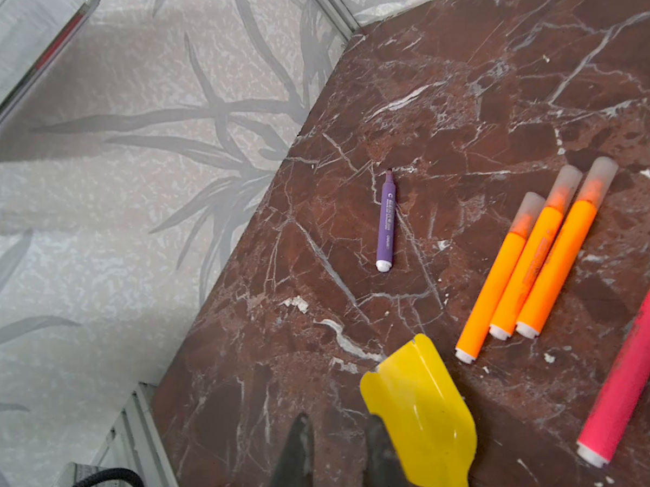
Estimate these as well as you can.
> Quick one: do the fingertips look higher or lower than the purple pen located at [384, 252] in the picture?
lower
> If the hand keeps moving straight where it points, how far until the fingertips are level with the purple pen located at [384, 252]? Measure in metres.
0.25 metres
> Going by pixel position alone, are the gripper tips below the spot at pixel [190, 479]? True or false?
false
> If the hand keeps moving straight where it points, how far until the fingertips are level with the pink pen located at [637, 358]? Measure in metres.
0.09 metres
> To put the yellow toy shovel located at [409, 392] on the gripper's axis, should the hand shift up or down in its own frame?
down
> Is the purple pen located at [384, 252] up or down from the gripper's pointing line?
down
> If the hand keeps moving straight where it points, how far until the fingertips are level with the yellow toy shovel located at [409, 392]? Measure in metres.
0.13 metres
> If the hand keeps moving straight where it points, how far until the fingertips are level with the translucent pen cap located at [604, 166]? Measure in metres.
0.19 metres
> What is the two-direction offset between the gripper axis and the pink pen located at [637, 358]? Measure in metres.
0.17 metres right, 0.07 metres down
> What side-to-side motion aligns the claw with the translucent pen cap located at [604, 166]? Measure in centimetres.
20 centimetres right
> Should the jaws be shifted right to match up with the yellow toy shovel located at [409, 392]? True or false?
true
